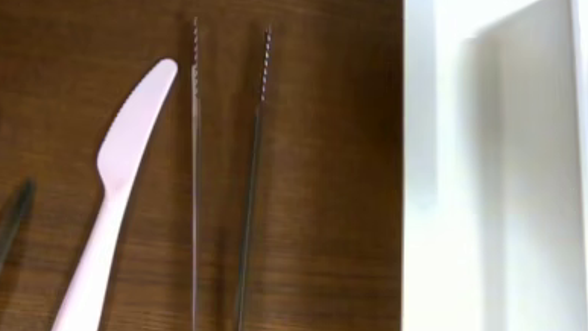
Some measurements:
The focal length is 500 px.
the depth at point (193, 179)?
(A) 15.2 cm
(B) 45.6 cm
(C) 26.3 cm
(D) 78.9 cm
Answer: (C) 26.3 cm
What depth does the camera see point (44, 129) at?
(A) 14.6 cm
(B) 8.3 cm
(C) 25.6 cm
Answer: (C) 25.6 cm
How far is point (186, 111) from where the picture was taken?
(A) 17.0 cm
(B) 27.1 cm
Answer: (B) 27.1 cm
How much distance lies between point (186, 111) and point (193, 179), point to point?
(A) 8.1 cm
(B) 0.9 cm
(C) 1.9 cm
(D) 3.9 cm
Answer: (D) 3.9 cm
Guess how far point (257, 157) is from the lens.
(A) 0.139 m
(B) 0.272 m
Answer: (B) 0.272 m
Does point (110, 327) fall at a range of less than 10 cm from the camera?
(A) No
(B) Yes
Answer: (A) No
